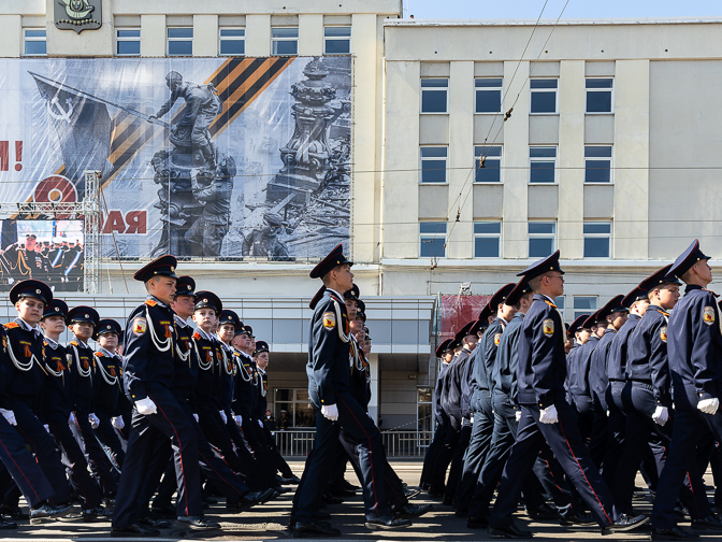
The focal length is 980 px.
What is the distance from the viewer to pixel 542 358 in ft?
25.6

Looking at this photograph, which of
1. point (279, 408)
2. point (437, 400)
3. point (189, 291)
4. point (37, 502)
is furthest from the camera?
point (279, 408)

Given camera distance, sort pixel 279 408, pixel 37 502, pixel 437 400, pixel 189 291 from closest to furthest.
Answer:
pixel 37 502, pixel 189 291, pixel 437 400, pixel 279 408

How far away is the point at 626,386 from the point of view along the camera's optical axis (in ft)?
28.4

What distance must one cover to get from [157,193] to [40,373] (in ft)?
97.0

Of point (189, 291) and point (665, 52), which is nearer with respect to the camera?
point (189, 291)

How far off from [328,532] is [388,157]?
30146 mm

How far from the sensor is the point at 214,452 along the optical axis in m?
9.41

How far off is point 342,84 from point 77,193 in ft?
36.3

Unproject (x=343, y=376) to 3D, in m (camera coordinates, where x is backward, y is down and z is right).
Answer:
(-8.11, 0.88, -0.15)

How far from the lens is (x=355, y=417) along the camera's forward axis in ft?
26.0

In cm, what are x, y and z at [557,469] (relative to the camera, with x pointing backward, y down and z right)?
(-894, 180, 177)

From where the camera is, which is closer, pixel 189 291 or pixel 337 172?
pixel 189 291

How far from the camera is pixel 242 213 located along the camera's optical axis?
37632 millimetres

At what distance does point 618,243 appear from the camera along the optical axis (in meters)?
37.0

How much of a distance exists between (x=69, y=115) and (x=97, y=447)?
1193 inches

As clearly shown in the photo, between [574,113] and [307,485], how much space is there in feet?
103

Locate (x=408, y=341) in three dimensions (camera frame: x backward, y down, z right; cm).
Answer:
(-3057, 219, 148)

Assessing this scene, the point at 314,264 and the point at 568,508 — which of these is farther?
the point at 314,264

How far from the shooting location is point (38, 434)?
8231mm

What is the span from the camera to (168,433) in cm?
774

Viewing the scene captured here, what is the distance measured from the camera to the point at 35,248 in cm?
2897

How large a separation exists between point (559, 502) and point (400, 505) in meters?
1.59
